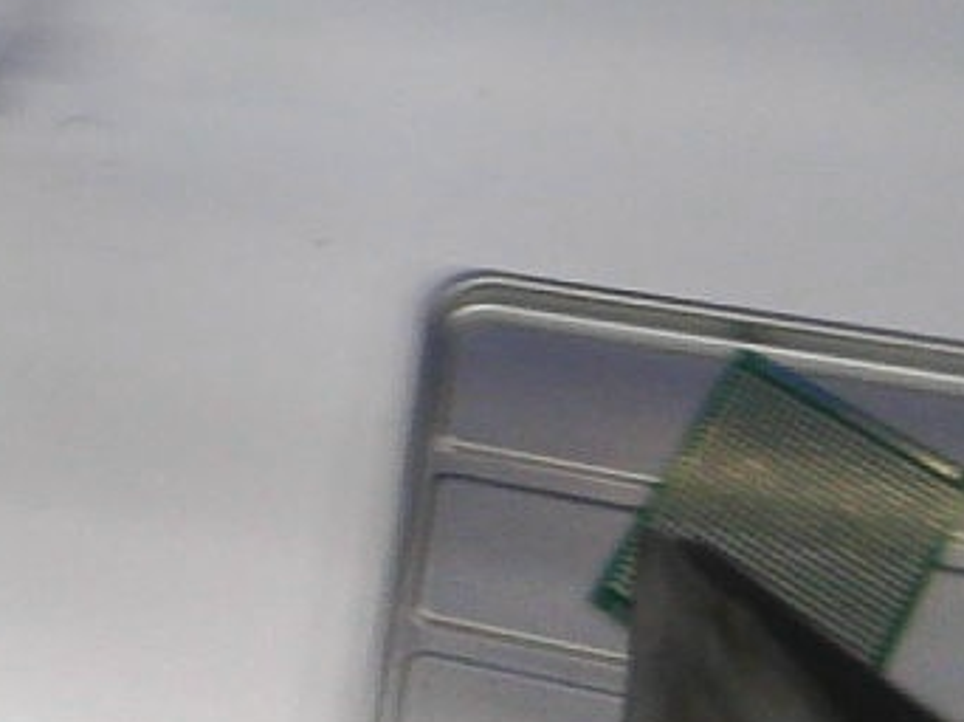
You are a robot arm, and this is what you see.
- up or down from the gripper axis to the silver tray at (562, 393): down
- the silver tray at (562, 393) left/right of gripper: right
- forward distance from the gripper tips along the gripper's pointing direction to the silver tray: 21.5 cm
